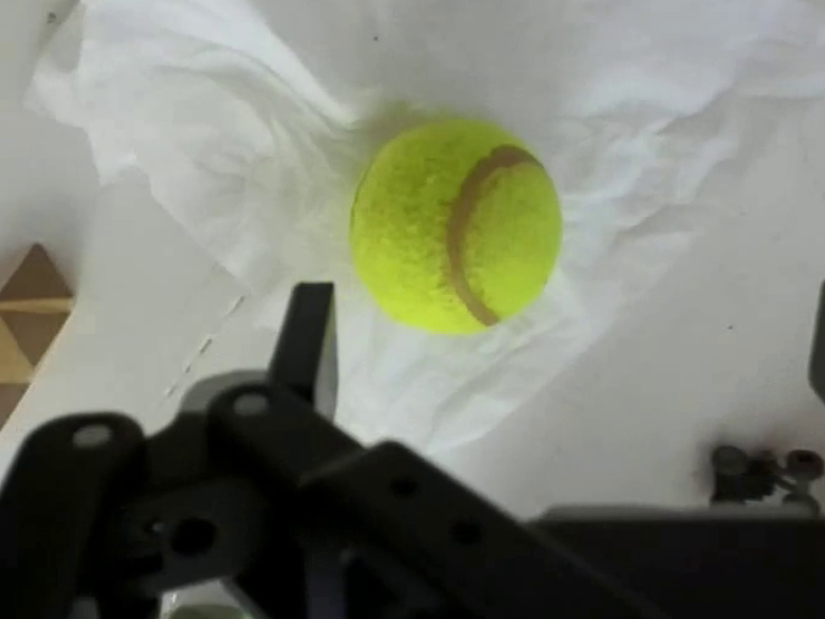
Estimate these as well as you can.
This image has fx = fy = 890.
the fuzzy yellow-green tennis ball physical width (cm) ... 6.1
